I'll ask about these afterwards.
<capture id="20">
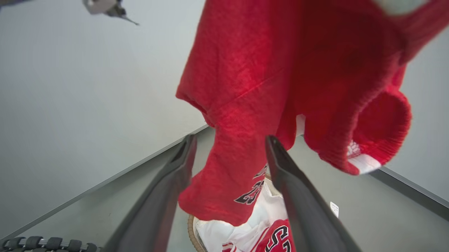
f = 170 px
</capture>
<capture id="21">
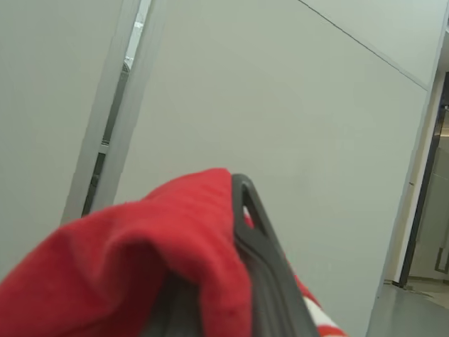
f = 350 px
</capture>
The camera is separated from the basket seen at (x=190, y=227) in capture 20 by 0.406m.
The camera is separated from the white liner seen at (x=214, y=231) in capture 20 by 0.418m.
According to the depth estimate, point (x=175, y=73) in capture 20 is 0.509m from the camera.
